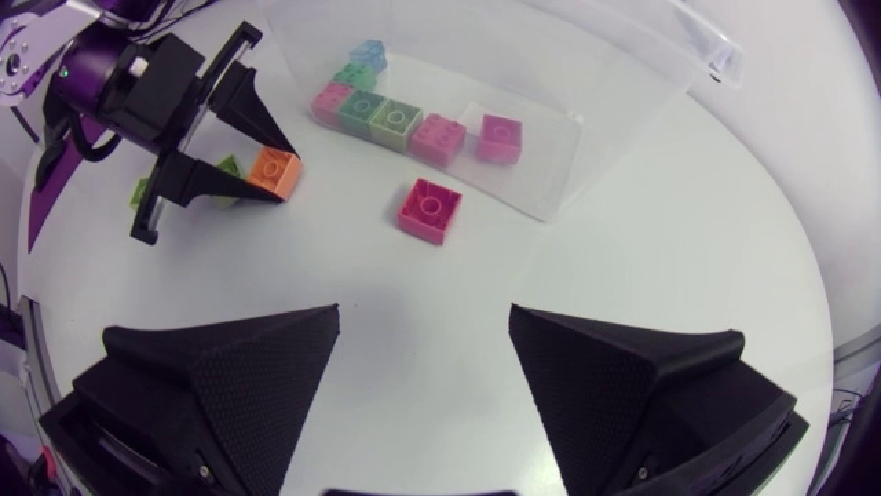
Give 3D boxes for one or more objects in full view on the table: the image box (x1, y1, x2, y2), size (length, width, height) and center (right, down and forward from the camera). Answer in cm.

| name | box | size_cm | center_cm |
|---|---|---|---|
| magenta toy brick | [398, 179, 461, 245] | [3.4, 3.3, 2.0] | [-0.8, -2.3, 21.0] |

